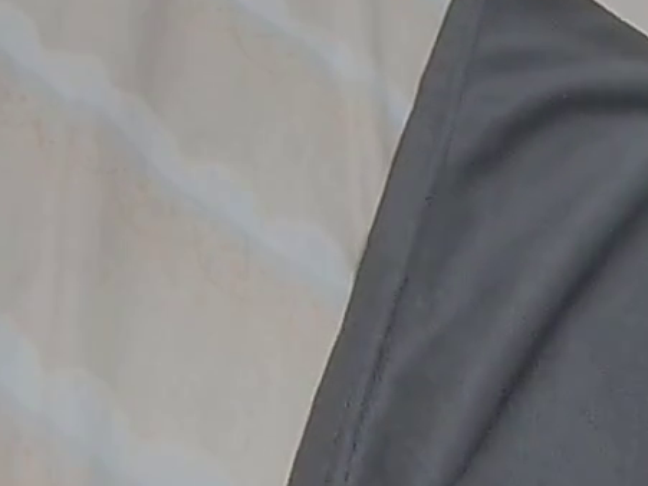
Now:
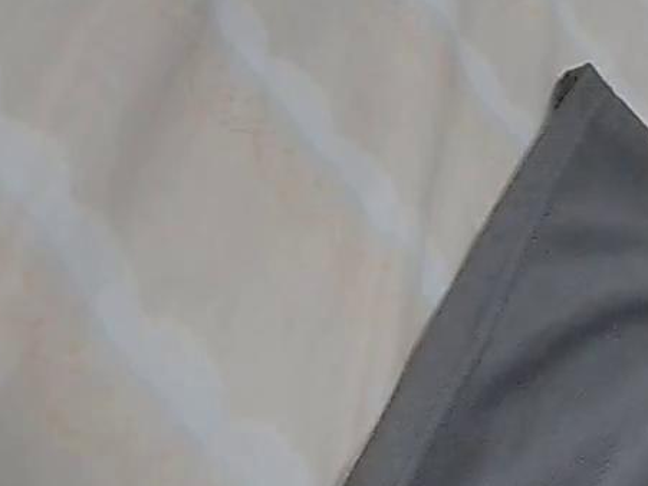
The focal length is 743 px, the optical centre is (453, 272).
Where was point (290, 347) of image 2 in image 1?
[300, 165]
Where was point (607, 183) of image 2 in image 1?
[520, 15]
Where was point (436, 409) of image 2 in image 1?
[423, 188]
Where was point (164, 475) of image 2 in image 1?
[231, 262]
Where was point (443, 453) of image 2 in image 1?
[437, 218]
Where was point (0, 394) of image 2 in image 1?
[99, 227]
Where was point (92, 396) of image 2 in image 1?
[164, 217]
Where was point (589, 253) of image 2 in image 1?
[519, 65]
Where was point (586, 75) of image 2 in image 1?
out of view
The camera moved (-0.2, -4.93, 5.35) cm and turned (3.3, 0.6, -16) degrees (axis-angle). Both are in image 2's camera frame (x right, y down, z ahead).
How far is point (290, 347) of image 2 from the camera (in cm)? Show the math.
Match in image 1: (300, 165)
Lens distortion: small
Corrected for the turn = (300, 165) rotated by (-3.3, -0.6, 16) degrees = (323, 169)
Shift in y = 169 - 347 = -178 px
Pixels from centre = 169 - 272 = -103 px
Depth = (focal length · move down - pixels from centre · move ahead) / shift = (743 · (-4.93) - (-103) · 5.35) / (-178) = (-3662.99 - (-551.05)) / (-178) = -3111.94 / (-178) = 17.5 cm
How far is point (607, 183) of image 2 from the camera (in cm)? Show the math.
Match in image 1: (520, 15)
Lens distortion: too large to triangulate
Depth ≈ 25.8 cm
